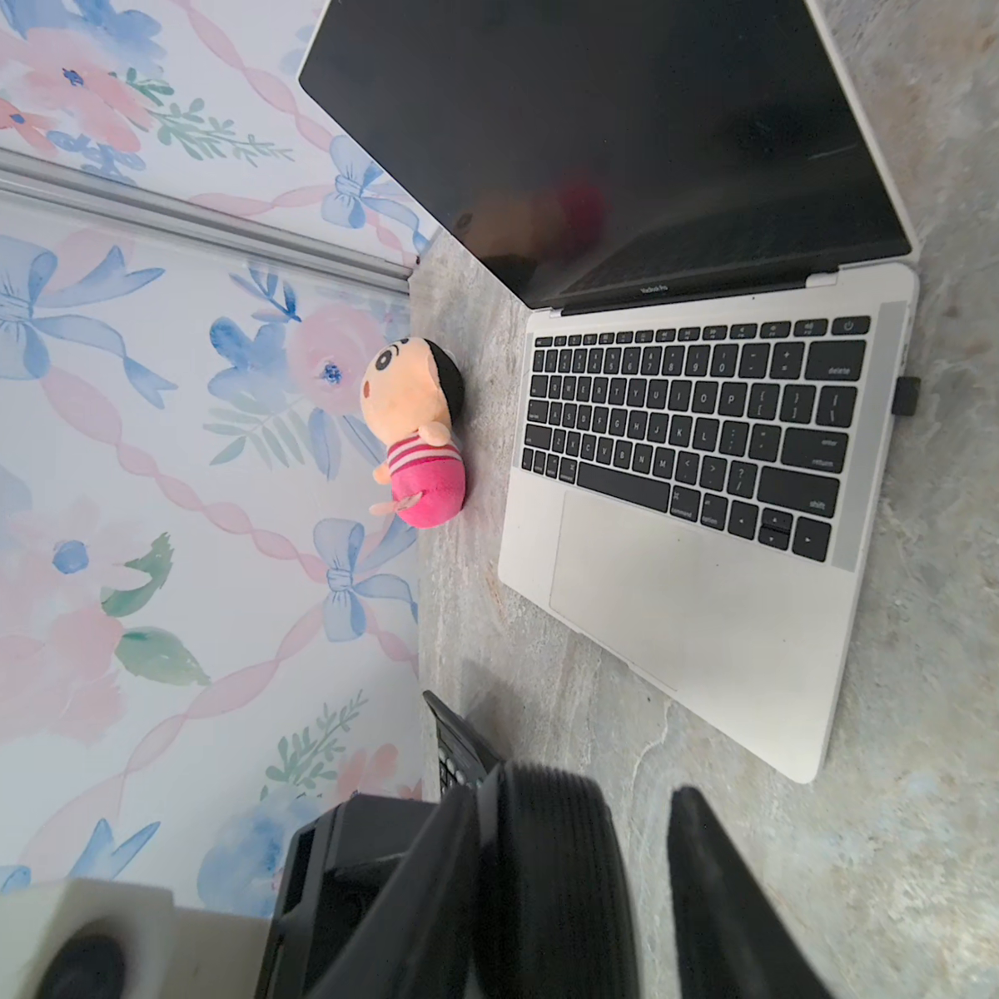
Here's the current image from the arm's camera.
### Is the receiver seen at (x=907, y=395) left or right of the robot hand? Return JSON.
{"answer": "right"}

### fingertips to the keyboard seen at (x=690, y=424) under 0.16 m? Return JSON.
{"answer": false}

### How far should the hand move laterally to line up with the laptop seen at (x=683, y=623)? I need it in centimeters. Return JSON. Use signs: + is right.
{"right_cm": 6}

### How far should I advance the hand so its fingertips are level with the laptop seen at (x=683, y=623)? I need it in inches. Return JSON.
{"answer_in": 8}

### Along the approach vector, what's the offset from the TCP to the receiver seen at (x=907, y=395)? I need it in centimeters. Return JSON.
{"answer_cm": 16}

